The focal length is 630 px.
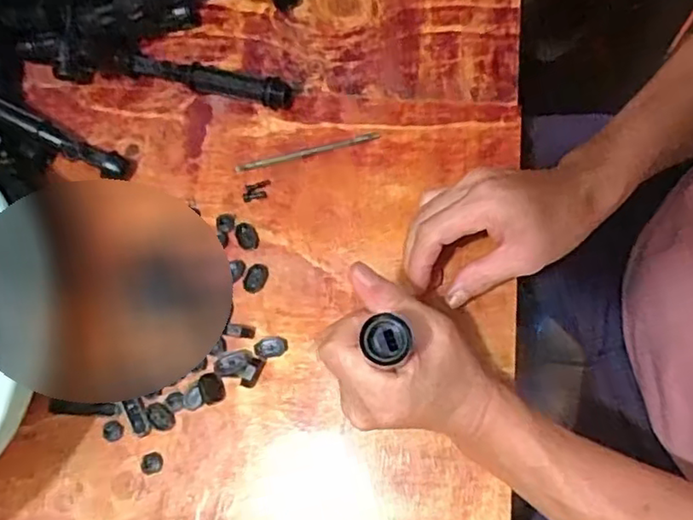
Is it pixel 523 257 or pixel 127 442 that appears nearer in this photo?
pixel 523 257

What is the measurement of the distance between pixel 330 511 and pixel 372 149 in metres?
0.267

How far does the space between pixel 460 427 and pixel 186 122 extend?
32.1 cm

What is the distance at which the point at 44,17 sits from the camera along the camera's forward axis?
50.2 centimetres

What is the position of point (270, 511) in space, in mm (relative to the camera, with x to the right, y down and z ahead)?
(-52, 174, 436)

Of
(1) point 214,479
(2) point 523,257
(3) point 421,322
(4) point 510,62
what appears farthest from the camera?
(4) point 510,62

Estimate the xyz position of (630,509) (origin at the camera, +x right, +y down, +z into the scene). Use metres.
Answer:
(0.162, 0.143, 0.353)

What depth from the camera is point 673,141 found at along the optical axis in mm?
412

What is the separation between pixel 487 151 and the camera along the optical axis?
1.582ft

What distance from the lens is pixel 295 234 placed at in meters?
0.481

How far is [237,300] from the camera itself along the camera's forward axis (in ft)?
1.539

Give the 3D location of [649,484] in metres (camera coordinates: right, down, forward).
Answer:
(0.178, 0.132, 0.362)

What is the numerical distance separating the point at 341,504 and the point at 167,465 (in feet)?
0.414

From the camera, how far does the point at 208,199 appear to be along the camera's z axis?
19.45 inches

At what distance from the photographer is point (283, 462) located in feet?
1.459

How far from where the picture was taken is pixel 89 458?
454 mm

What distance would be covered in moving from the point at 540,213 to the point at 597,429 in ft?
0.857

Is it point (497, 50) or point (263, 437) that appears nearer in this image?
point (263, 437)

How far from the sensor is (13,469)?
0.458m

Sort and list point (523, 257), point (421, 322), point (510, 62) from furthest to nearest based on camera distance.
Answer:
point (510, 62)
point (523, 257)
point (421, 322)

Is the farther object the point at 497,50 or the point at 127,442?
the point at 497,50

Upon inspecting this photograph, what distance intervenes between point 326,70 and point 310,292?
0.185 meters

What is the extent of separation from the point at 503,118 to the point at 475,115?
0.022 metres
